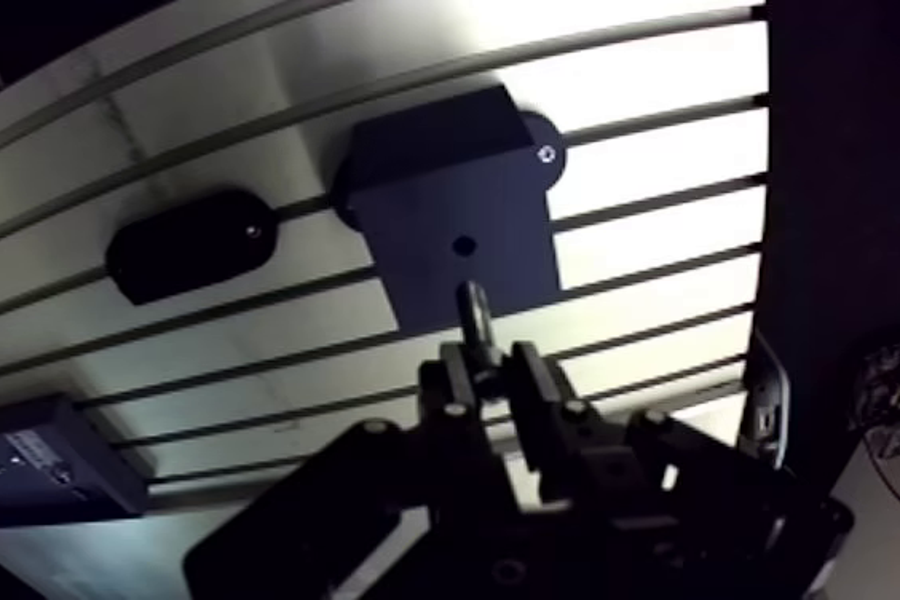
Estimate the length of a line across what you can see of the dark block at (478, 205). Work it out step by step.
Physical span: about 7.7 cm
Opposite edges: (363, 236), (551, 187)
Apparent span = sqrt((551 - 363)^2 + (236 - 187)^2) = 194 px
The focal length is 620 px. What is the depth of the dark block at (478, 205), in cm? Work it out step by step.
Distance from the camera = focal length * physical span / apparent span = 620 * 7.7 / 194 = 24.6 cm
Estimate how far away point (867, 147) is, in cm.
124.3
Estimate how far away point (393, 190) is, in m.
0.230
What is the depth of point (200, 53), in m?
0.260
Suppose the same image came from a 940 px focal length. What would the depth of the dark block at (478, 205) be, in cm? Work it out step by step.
Distance from the camera = focal length * physical span / apparent span = 940 * 7.7 / 194 = 37.3 cm
